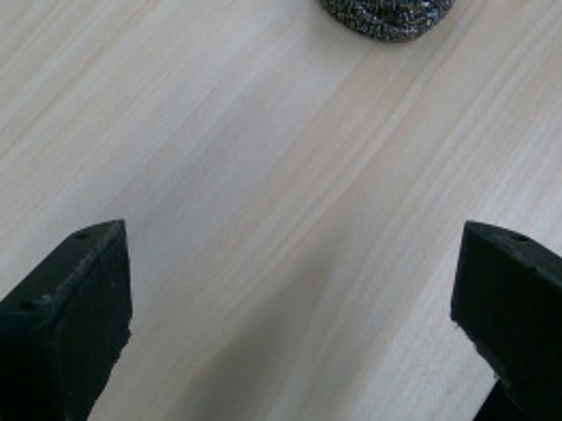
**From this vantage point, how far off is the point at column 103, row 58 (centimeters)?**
Around 18.5 centimeters.

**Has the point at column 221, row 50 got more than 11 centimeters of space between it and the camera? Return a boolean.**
True

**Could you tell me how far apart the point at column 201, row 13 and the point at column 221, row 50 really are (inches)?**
It's about 0.8 inches.

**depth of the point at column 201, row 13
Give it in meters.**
Estimated at 0.192 meters.

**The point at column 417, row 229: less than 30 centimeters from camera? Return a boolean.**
True

